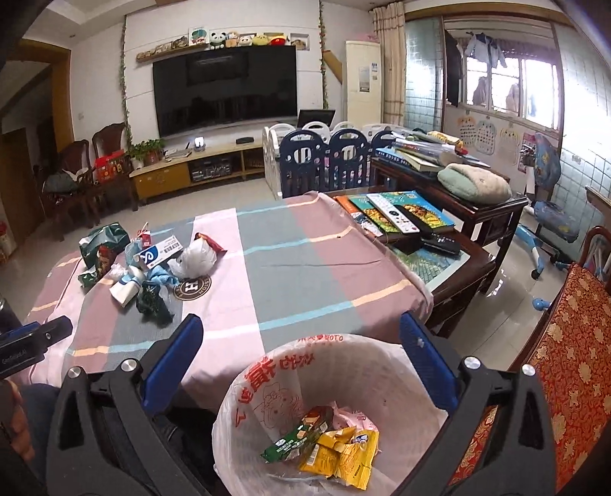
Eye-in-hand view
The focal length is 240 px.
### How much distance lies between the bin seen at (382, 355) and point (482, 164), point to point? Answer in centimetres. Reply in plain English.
A string stretched from the bin seen at (382, 355) to point (482, 164) would measure 92 cm.

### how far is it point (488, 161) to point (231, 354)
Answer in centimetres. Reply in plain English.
The distance from point (488, 161) to point (231, 354) is 390 cm.

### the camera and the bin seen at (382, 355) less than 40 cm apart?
yes

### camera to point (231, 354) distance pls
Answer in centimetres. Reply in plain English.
The camera is separated from point (231, 354) by 30 cm.

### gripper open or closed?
The gripper is open, with its two jaws spread wide apart.

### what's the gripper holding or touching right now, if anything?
Nothing is held between the jaws.

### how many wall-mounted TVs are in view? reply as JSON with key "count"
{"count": 1}

